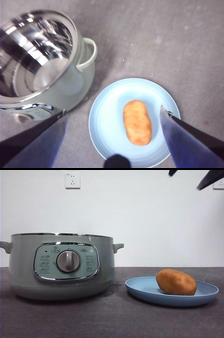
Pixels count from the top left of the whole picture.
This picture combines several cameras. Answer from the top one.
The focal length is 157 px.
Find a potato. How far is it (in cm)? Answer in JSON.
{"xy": [137, 121], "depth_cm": 31.2}
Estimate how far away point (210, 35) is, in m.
0.43
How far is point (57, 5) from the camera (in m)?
0.60
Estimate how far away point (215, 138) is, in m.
0.07
